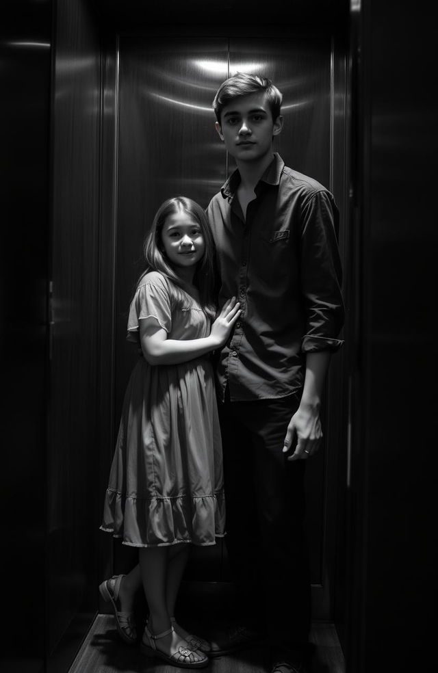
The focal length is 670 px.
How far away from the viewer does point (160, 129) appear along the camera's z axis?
2.34 metres

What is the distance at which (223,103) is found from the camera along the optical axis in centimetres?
189

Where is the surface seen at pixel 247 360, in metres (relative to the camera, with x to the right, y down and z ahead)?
(0.08, 0.07, 1.90)

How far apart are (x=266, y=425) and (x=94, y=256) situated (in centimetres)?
83

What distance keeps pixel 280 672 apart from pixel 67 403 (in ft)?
3.08

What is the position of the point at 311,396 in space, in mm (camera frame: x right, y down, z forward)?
(246, 160, 1802)

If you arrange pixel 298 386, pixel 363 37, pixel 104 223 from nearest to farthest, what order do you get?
1. pixel 363 37
2. pixel 298 386
3. pixel 104 223

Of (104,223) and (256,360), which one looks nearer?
(256,360)

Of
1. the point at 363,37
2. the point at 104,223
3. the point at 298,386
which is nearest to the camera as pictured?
the point at 363,37

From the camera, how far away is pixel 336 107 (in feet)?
7.48

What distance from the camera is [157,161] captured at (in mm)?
2338

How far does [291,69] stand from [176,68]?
0.39 metres

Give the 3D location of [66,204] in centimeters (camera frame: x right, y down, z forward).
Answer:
(-42, -36, 184)

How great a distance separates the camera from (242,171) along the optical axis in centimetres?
197

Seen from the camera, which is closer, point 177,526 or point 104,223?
point 177,526

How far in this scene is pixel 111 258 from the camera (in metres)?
2.32

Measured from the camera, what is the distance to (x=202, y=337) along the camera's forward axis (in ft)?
6.59

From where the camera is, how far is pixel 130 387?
203 cm

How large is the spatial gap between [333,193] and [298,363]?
69 cm

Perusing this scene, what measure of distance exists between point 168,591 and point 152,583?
9 centimetres

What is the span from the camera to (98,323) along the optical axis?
229cm

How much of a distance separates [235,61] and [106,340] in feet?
3.49

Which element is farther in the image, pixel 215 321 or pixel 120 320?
pixel 120 320
